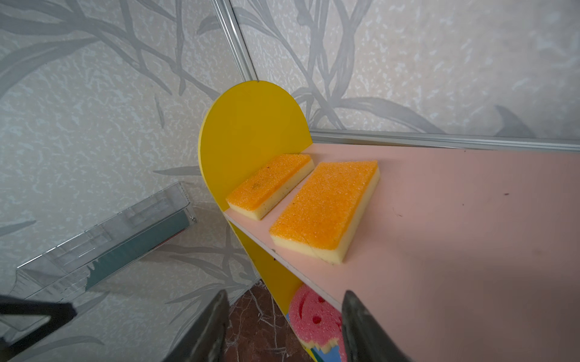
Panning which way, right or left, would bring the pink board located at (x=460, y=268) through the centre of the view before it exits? Right.
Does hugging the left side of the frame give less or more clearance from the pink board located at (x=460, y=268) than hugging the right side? More.
